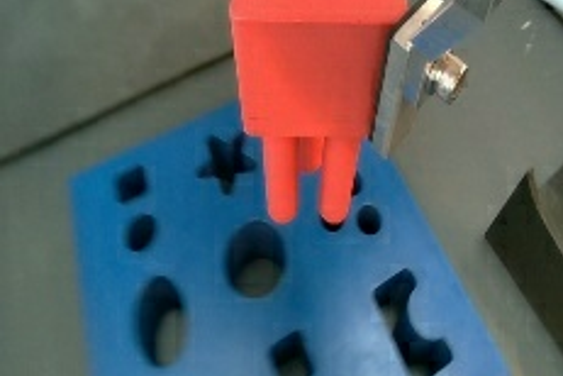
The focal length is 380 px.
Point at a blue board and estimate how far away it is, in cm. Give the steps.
Position in the image: (366, 343)
Edge pixels: (81, 282), (456, 282)
Apparent size = 456 - 81 = 375 px
Real size ≈ 24.9 cm
Depth = focal length × real size / apparent size = 380 × 24.9 / 375 = 25.2 cm
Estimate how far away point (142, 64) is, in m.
0.376
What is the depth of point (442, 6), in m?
0.102
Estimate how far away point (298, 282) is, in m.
0.253
